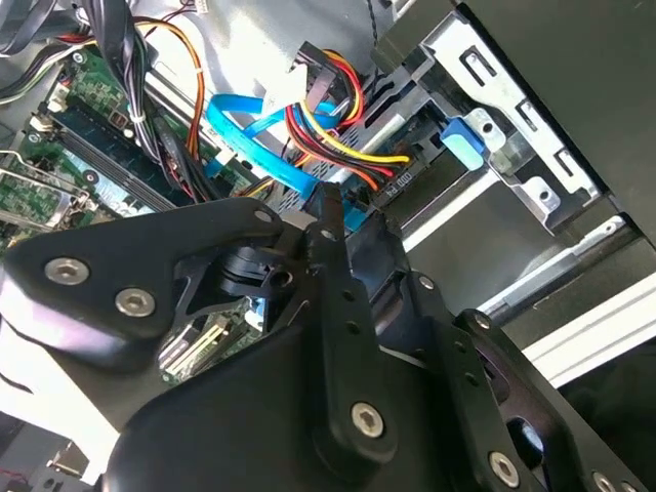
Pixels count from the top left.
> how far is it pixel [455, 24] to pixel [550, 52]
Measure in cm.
2.8
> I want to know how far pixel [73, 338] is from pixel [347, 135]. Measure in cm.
15.4
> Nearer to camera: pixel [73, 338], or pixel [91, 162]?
pixel [73, 338]
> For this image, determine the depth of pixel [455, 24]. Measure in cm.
11.4
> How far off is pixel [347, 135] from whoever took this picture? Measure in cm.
19.3
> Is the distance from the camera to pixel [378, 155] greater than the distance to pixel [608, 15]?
Yep
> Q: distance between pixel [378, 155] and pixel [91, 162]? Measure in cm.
23.1
